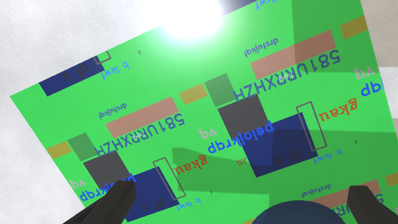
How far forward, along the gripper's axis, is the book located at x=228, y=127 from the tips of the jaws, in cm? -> around 3.5 cm
